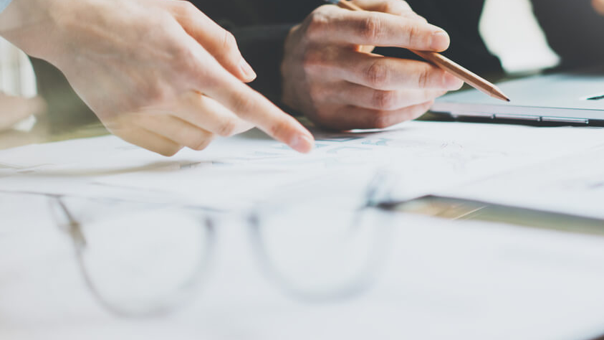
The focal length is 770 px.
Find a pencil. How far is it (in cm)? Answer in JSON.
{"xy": [432, 56], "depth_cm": 55.6}
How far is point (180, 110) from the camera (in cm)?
45.7
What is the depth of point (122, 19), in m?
0.438
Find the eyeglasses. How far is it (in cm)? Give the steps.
Position in the image: (188, 237)
Opposite edges: (77, 255), (387, 234)
Span in the image = √((387 - 77)² + (255 - 234)²) = 311 px
True span ≈ 12.9 cm
Depth = focal length × true span / span in the image = 770 × 12.9 / 311 = 31.9 cm
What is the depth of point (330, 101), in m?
0.628
